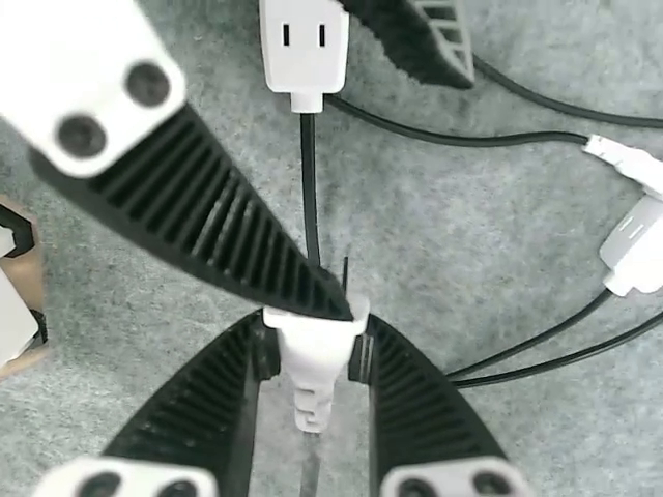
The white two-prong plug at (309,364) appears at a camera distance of 11.8 cm.
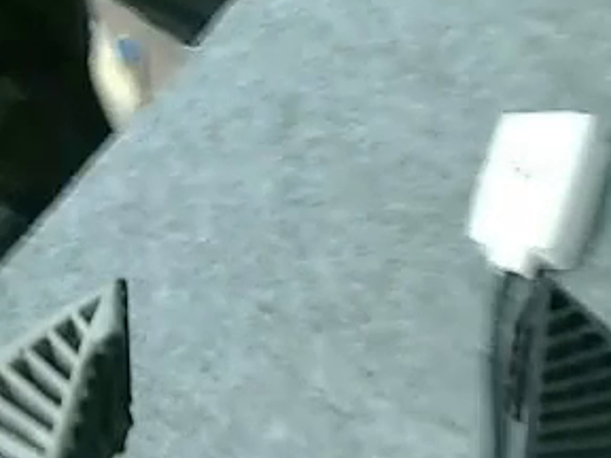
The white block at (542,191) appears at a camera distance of 29.4 cm.
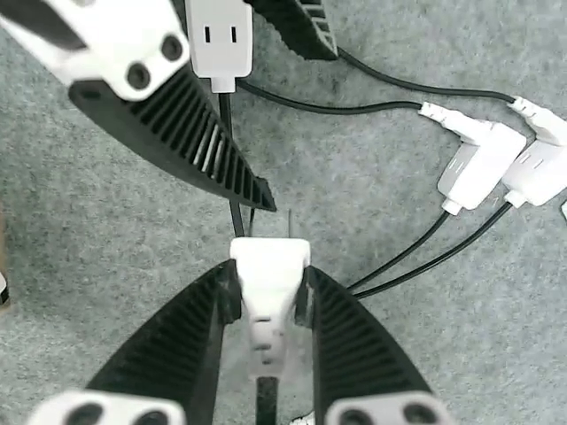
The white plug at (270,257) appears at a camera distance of 12.2 cm.
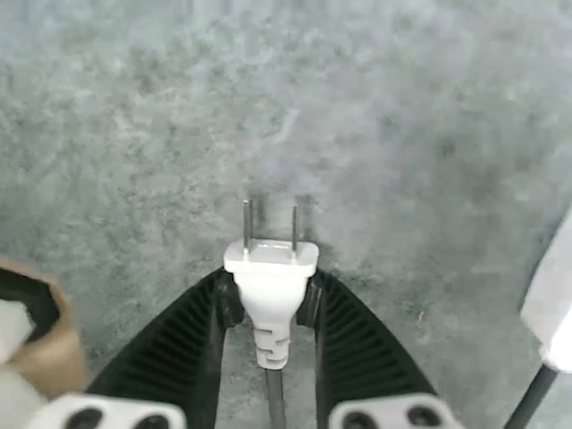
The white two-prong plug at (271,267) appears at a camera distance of 10.4 cm.
